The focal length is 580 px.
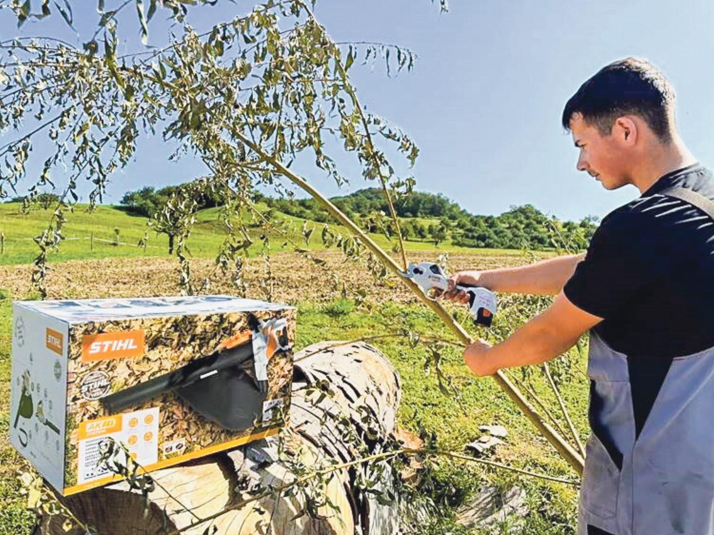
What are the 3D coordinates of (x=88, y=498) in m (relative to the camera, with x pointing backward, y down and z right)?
(-1.97, 0.79, -0.91)

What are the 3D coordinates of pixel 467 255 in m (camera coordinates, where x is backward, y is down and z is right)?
(-24.28, -0.52, 4.63)

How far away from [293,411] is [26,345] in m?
1.14

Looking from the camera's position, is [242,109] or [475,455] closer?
[242,109]

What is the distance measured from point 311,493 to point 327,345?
1.72 meters

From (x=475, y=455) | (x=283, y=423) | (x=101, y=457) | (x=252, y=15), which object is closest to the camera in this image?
(x=101, y=457)

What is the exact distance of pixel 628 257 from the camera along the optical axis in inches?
54.2

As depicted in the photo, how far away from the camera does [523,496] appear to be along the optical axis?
3689mm

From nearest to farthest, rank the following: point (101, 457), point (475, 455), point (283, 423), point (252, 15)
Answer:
point (101, 457) → point (252, 15) → point (283, 423) → point (475, 455)

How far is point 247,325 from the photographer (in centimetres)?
206

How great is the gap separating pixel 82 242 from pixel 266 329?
2636 centimetres

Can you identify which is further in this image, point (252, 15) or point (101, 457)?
point (252, 15)

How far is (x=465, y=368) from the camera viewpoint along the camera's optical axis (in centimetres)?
709

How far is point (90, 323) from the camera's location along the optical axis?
1.66 metres

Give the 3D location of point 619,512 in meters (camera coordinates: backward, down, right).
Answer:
(-1.53, 0.65, 0.69)

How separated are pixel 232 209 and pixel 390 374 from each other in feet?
6.54

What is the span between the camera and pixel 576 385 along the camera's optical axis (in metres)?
6.59

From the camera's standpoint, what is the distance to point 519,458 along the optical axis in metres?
4.56

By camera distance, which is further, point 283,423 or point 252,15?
point 283,423

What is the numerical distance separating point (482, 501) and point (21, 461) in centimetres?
315

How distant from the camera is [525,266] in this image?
2.17 metres

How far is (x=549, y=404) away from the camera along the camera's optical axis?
599 centimetres

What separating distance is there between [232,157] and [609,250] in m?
1.38
